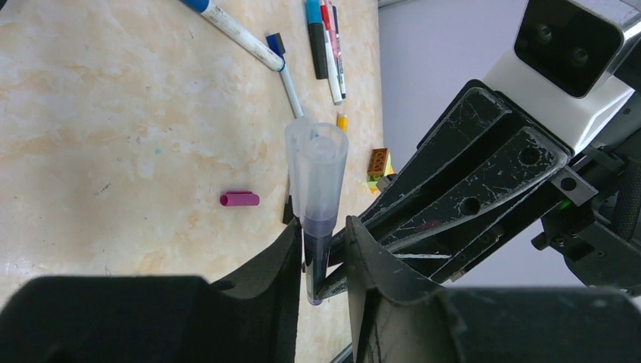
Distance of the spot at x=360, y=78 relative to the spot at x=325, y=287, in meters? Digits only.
0.54
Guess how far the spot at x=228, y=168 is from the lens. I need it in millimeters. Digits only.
300
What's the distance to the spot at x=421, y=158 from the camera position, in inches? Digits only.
6
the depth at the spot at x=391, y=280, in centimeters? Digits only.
8
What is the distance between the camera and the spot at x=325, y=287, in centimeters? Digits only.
15
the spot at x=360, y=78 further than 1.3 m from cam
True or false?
false
